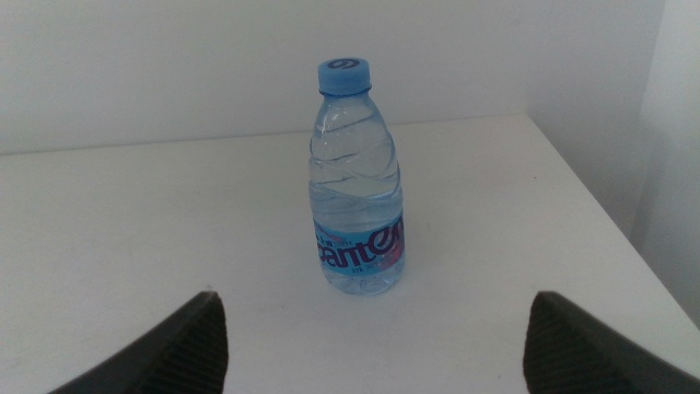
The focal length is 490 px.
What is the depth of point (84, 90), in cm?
60.9
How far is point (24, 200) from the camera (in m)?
0.529
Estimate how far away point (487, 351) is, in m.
0.313
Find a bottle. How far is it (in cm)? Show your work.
Position in the image: (356, 197)
Endpoints: (349, 58), (360, 294)
Apparent span = sqrt((360 - 349)**2 + (294 - 58)**2) = 236 px
True span ~ 16.5 cm
Distance = focal length * true span / apparent span = 490 * 16.5 / 236 = 34.3 cm
